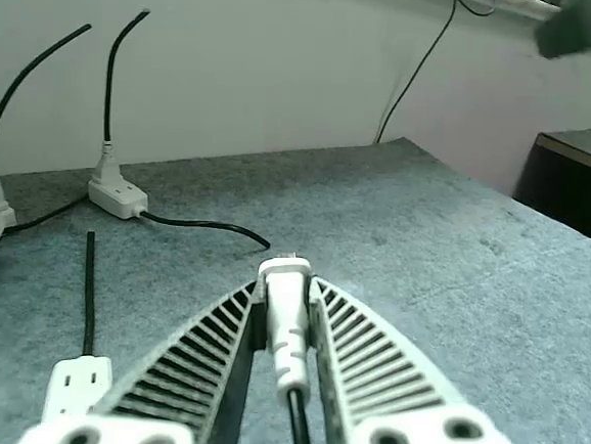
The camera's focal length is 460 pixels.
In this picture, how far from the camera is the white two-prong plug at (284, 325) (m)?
0.120 m
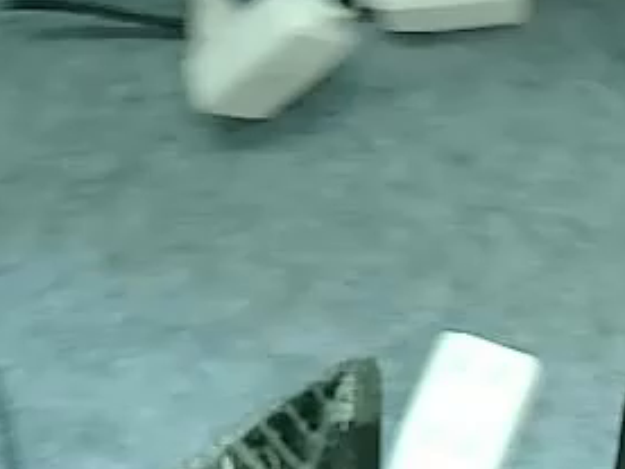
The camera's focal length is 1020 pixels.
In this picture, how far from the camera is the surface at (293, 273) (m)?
0.351 m
